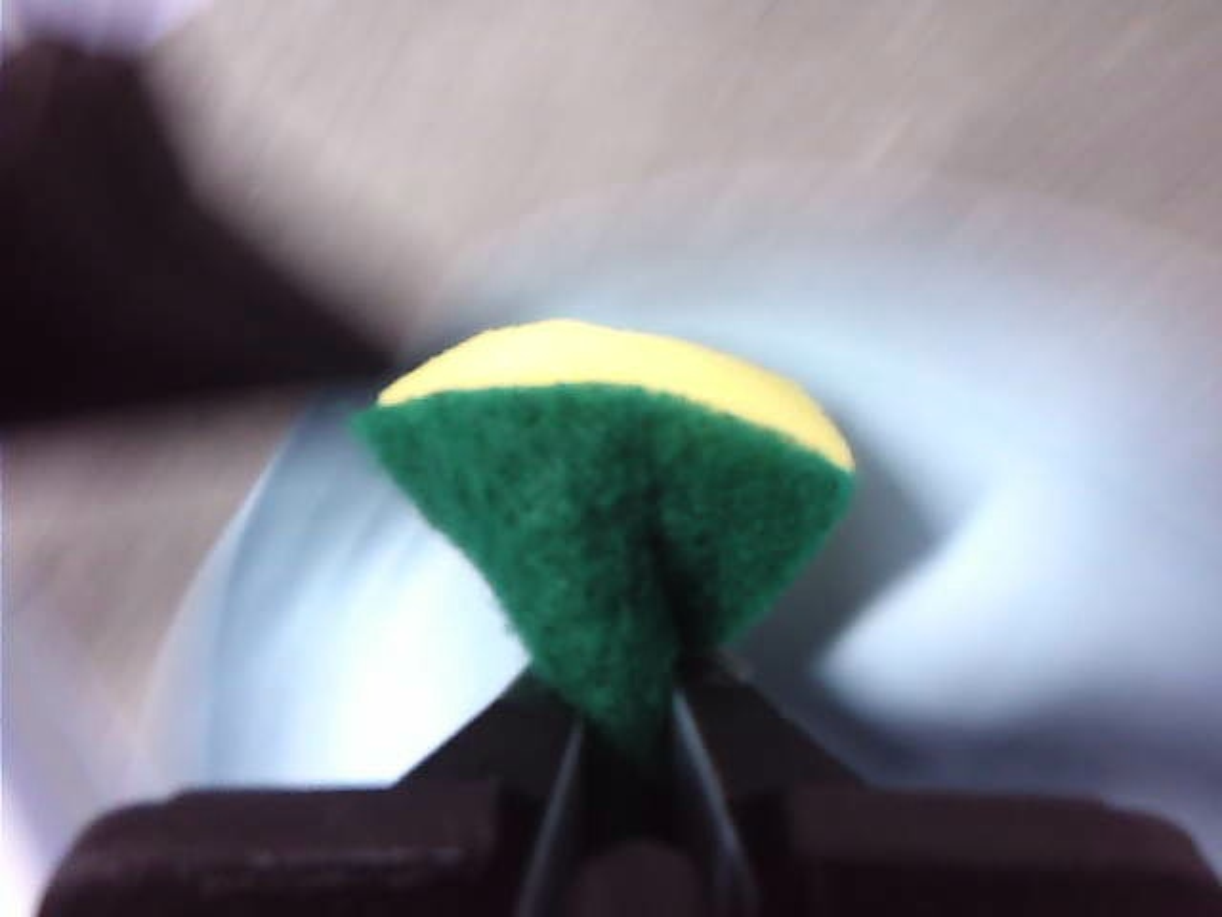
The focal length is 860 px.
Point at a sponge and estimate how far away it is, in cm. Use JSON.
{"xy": [638, 486], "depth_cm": 9.6}
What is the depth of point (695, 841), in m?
0.09
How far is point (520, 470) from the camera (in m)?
0.09
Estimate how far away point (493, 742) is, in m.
0.09
